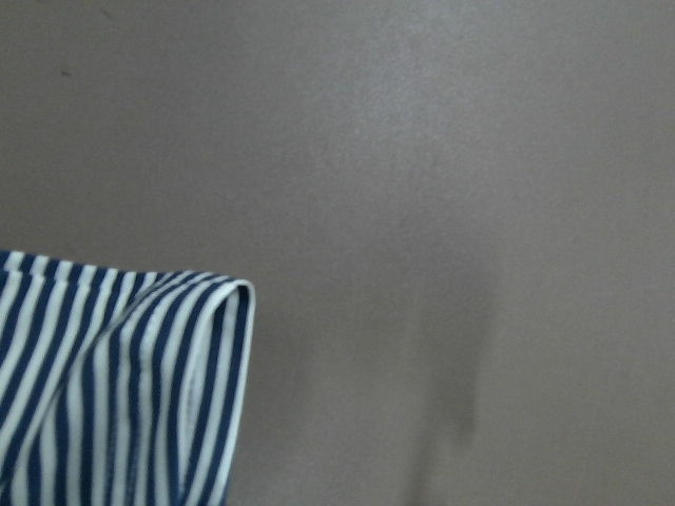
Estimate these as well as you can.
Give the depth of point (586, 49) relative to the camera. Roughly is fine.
I'd estimate 0.19 metres.
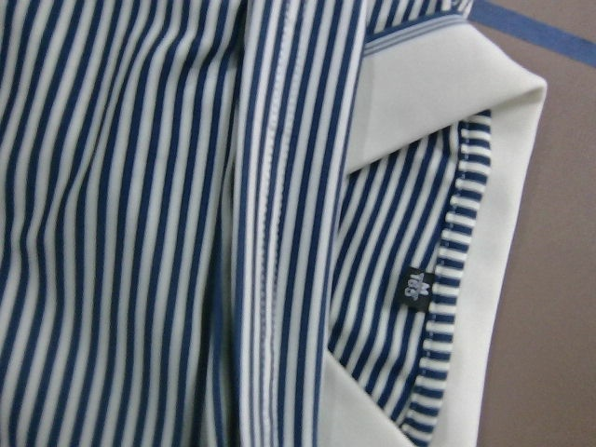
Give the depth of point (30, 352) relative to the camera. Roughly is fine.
I'd estimate 0.14 metres.
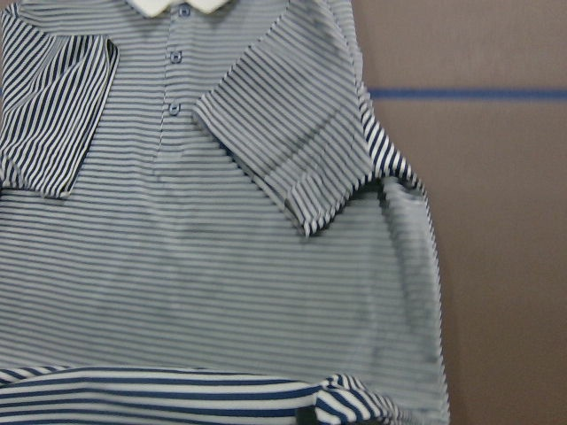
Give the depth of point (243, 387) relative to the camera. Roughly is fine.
I'd estimate 0.21 metres.
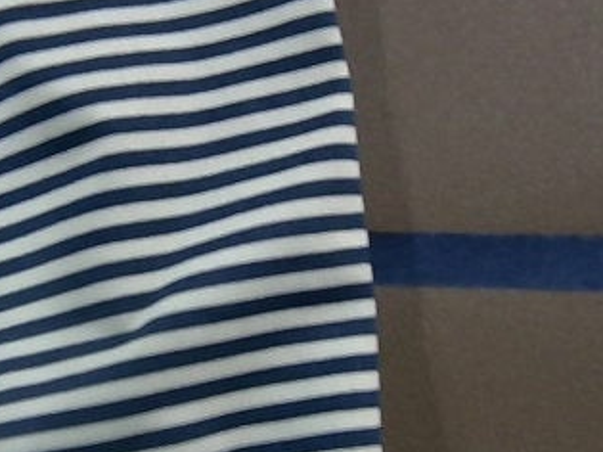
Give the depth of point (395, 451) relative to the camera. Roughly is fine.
I'd estimate 0.16 metres.
